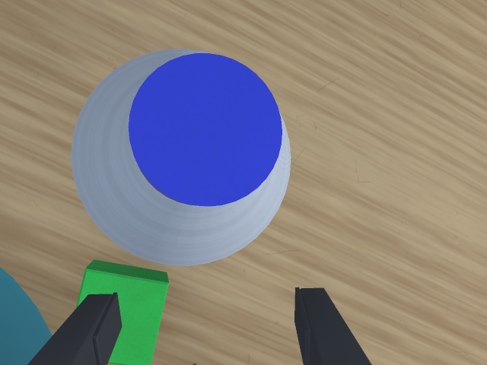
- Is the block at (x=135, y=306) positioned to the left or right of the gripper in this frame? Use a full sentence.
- From the hand's current position, the block at (x=135, y=306) is to the left.
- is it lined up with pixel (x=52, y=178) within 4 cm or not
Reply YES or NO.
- NO
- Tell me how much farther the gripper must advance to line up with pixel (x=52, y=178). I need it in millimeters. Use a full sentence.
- The forward offset of pixel (x=52, y=178) from the gripper's fingertips along the gripper's pointing direction is 113 mm.
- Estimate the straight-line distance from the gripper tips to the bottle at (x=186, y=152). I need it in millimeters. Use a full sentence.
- The distance separating the bottle at (x=186, y=152) from the fingertips is 58 mm.
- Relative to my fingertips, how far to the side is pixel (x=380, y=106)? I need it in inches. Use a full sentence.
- The TCP must translate sideways to align with pixel (x=380, y=106), by 4.0 in right.
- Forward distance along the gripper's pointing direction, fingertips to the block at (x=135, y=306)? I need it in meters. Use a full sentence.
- For the fingertips to be even with the block at (x=135, y=306), the arm must advance 0.067 m.
